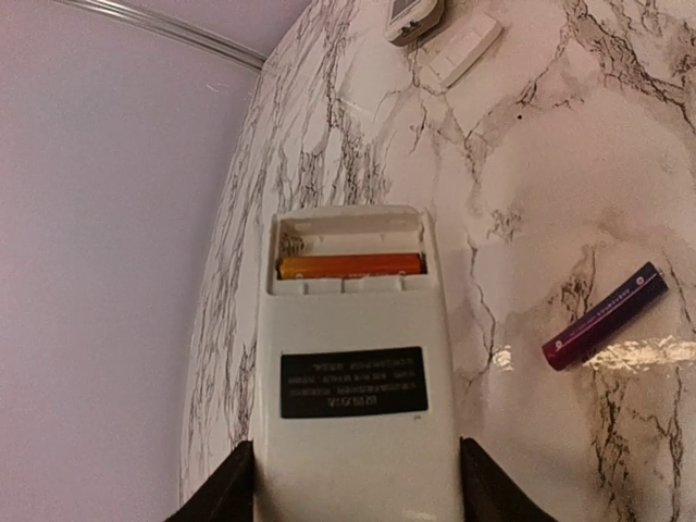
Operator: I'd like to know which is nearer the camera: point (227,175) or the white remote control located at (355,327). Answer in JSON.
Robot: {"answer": "white remote control located at (355,327)"}
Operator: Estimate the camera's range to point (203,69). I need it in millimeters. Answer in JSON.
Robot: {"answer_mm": 677}
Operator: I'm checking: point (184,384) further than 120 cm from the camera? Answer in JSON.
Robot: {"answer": false}
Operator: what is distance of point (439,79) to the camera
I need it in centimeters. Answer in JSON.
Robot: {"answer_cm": 18.7}
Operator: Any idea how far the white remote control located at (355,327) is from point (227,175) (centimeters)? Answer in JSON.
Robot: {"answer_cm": 62.2}
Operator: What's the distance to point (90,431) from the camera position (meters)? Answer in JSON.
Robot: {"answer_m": 0.470}
